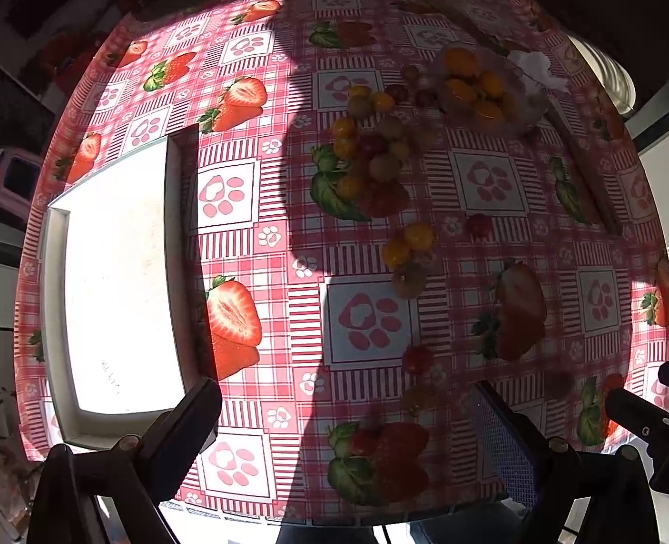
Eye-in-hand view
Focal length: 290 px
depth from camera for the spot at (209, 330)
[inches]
It's 9.1 inches away.

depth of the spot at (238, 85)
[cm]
28.4 centimeters from the camera.

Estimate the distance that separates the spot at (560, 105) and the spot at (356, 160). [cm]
Estimated: 32.0 centimeters.

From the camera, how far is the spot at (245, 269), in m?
The spot at (245, 269) sits about 0.241 meters away.

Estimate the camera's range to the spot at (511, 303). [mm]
Around 222 millimeters.

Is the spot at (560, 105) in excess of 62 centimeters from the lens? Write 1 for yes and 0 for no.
0

